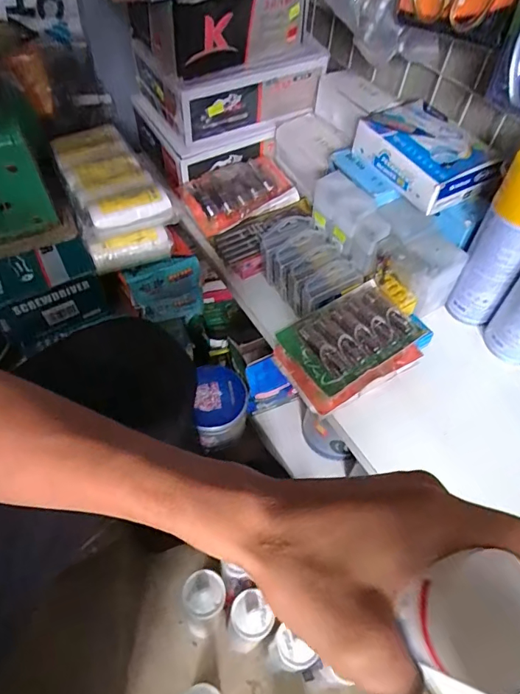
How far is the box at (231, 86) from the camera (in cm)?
63.4
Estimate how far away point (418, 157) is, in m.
0.519
